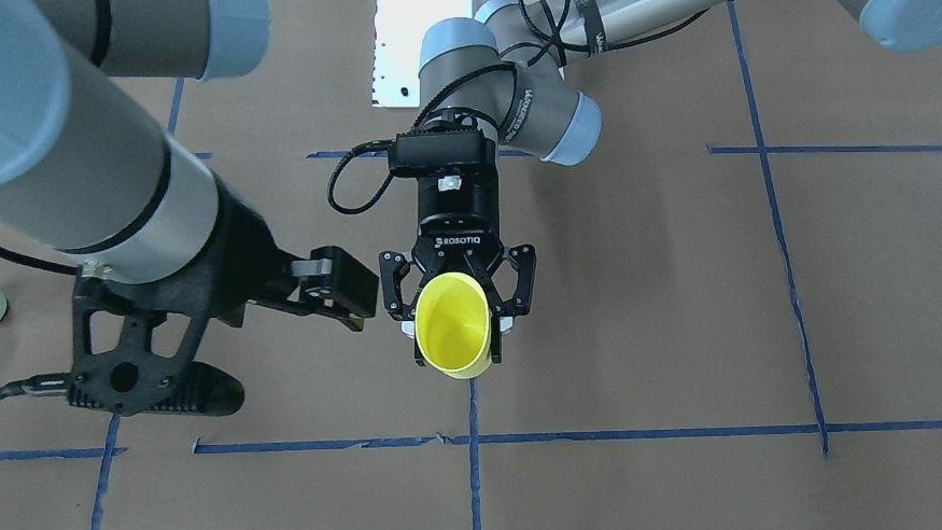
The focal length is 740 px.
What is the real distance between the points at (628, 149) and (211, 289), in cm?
73.5
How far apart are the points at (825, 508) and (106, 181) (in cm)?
76.1
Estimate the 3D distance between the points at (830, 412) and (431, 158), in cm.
54.3
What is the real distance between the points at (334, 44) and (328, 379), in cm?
52.0
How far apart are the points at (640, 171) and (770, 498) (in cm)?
45.9
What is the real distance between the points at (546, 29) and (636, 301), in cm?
32.8
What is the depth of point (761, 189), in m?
0.999
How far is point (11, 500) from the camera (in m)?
0.785
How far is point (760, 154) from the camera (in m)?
1.018
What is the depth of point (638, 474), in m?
0.826
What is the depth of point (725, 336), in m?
0.902
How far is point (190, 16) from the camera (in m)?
0.389
